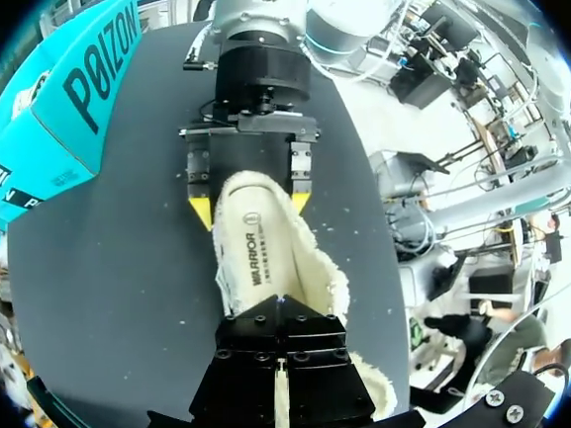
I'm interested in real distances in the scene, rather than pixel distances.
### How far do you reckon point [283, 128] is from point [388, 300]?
roughly 265 mm

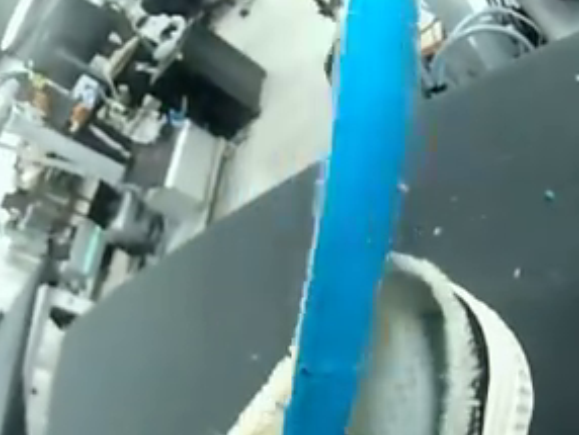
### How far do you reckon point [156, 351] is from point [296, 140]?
roughly 1569 mm

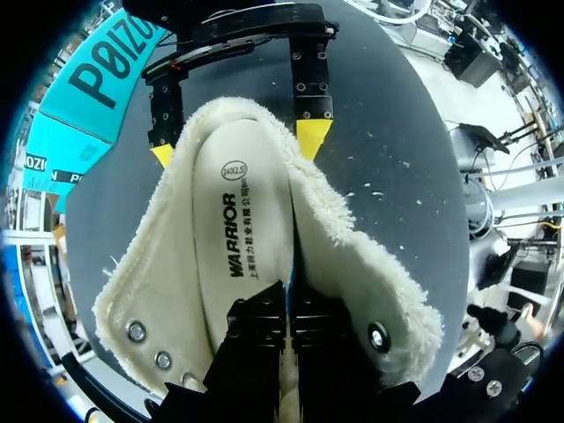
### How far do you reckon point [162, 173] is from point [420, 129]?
roughly 240 mm

